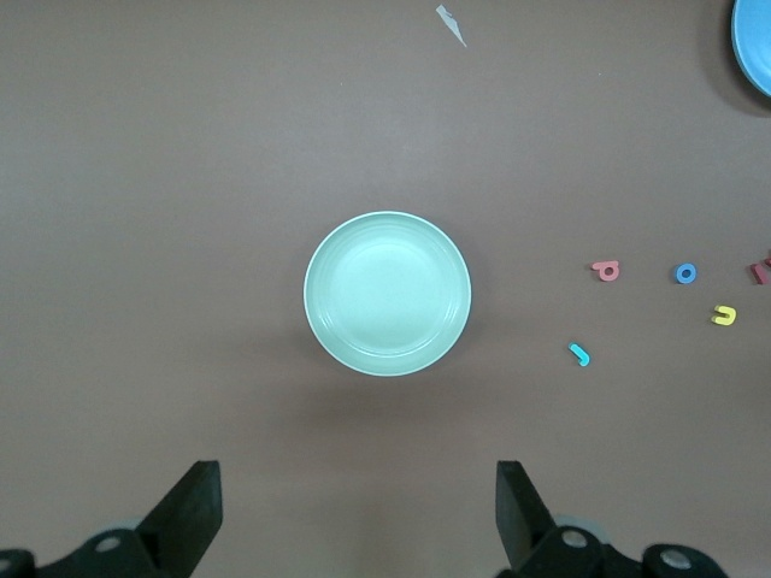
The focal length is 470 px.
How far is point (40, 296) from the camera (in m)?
0.572
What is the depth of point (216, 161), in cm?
55.1
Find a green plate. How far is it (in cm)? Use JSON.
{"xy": [387, 277], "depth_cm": 57.1}
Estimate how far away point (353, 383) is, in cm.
59.5
